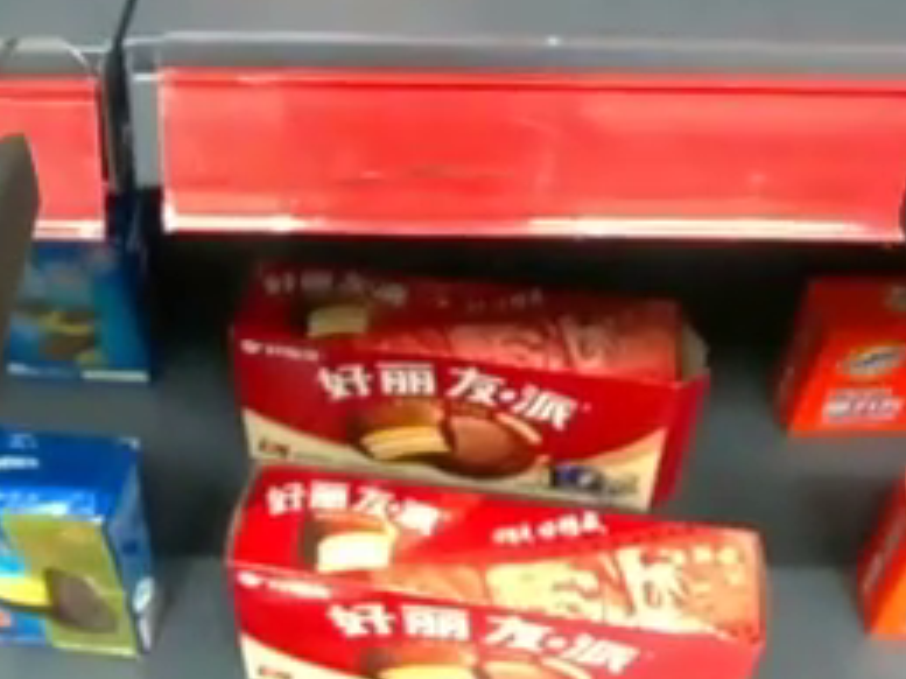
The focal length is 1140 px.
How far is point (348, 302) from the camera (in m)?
0.606
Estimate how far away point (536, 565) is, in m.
0.499
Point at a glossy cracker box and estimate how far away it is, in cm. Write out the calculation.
Location: (446, 600)
Edges: (233, 572), (756, 647)
Apparent size = √((756 − 233)² + (647 − 572)²) = 528 px
Actual size ≈ 22.7 cm
Distance = focal length × actual size ÷ apparent size = 1140 × 22.7 ÷ 528 = 49.0 cm
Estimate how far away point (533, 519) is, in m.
0.513
